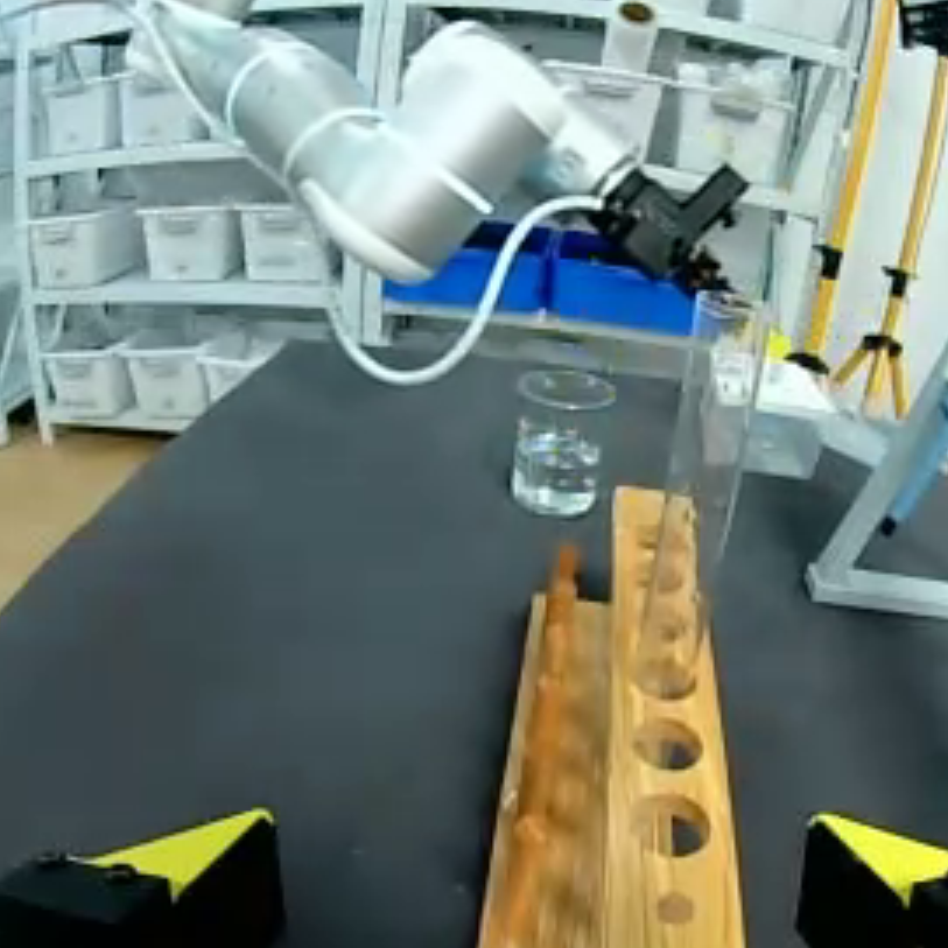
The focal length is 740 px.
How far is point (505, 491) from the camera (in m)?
0.520
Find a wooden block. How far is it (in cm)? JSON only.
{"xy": [666, 865], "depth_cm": 17.7}
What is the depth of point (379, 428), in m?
0.589
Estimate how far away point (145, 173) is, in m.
2.053
